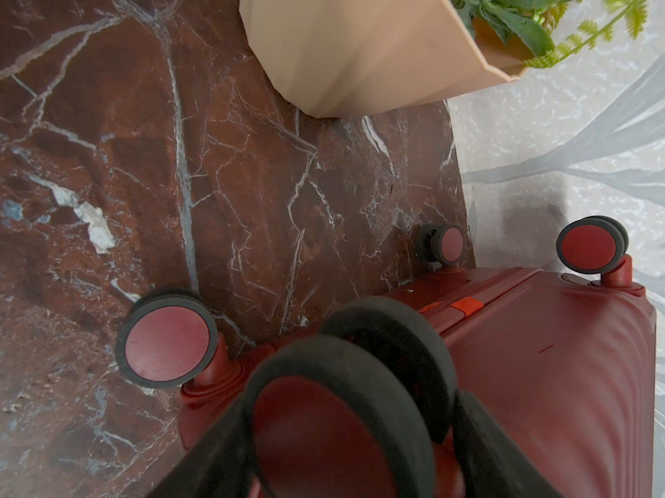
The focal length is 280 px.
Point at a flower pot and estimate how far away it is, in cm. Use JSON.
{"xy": [352, 57], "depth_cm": 17.5}
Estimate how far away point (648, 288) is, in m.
0.393
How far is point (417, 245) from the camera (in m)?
0.412
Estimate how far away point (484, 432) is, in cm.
7.2
